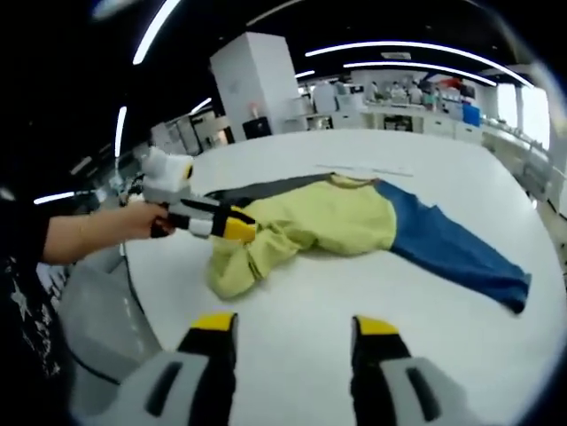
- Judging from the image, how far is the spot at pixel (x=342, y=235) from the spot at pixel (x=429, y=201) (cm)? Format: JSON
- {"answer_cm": 22.2}
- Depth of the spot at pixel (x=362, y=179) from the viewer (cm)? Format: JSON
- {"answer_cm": 41.7}
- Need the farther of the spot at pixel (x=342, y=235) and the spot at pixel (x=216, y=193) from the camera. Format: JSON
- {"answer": "spot at pixel (x=216, y=193)"}
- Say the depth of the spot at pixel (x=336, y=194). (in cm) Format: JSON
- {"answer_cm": 36.0}
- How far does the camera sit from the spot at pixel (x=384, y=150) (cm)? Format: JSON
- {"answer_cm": 55.8}
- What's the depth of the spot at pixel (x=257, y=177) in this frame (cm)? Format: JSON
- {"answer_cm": 58.2}
